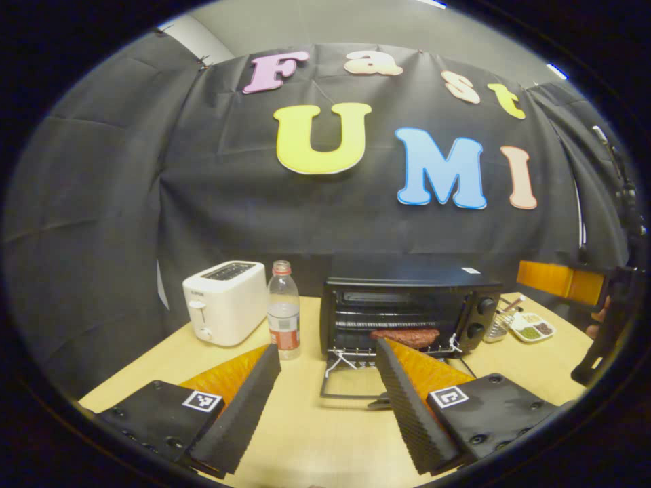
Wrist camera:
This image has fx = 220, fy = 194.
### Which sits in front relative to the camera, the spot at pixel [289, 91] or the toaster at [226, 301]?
the toaster at [226, 301]

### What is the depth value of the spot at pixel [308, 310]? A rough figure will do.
66cm

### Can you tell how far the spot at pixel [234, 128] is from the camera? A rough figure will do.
70cm

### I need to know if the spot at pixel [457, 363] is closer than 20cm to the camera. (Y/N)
N

